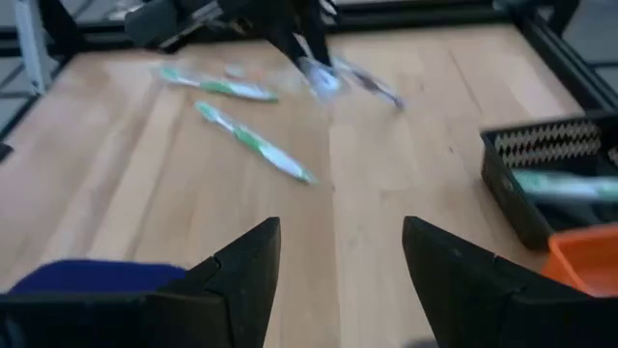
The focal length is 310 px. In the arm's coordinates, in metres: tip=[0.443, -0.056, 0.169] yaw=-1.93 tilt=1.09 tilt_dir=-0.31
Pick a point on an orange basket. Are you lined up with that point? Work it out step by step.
Orange basket: pixel (582, 262)
Going straight down, the gripper lands: below the image
Error right in the image ~ 0.187 m
Error up in the image ~ 0.051 m
Image right, in the arm's axes = (cos(yaw), sin(yaw)) = (cos(-1.93), sin(-1.93)) = (-0.352, -0.936)
Image up, in the arm's axes = (-sin(yaw), cos(yaw)) = (0.936, -0.352)
Move = error right * image right + error up * image up = 0.187 * (-0.352, -0.936) + 0.051 * (0.936, -0.352) = (-0.018, -0.193) m
Target = tip + move = (0.443, -0.056) + (-0.018, -0.193) = (0.425, -0.249) m
Length of the move = sqrt((-0.018)**2 + (-0.193)**2) = 0.194 m
Lined up (within 0.02 m)? 0.194 >= 0.02, so no
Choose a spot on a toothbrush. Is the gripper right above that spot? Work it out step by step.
Toothbrush: pixel (277, 158)
Going straight down, the gripper lands: below the image
Error right in the image ~ -0.059 m
Error up in the image ~ 0.183 m
Image right, in the arm's axes = (cos(yaw), sin(yaw)) = (cos(-1.93), sin(-1.93)) = (-0.352, -0.936)
Image up, in the arm's axes = (-sin(yaw), cos(yaw)) = (0.936, -0.352)
Move = error right * image right + error up * image up = -0.059 * (-0.352, -0.936) + 0.183 * (0.936, -0.352) = (0.192, -0.009) m
Target = tip + move = (0.443, -0.056) + (0.192, -0.009) = (0.635, -0.065) m
Length of the move = sqrt(0.192**2 + (-0.009)**2) = 0.192 m
Lined up (within 0.02 m)? 0.192 >= 0.02, so no
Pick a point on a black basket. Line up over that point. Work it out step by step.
Black basket: pixel (570, 144)
Going straight down, the gripper lands: below the image
Error right in the image ~ 0.233 m
Error up in the image ~ 0.168 m
Image right, in the arm's axes = (cos(yaw), sin(yaw)) = (cos(-1.93), sin(-1.93)) = (-0.352, -0.936)
Image up, in the arm's axes = (-sin(yaw), cos(yaw)) = (0.936, -0.352)
Move = error right * image right + error up * image up = 0.233 * (-0.352, -0.936) + 0.168 * (0.936, -0.352) = (0.075, -0.277) m
Target = tip + move = (0.443, -0.056) + (0.075, -0.277) = (0.518, -0.333) m
Length of the move = sqrt(0.075**2 + (-0.277)**2) = 0.287 m
Lined up already (within 0.02 m)? 0.287 >= 0.02, so no
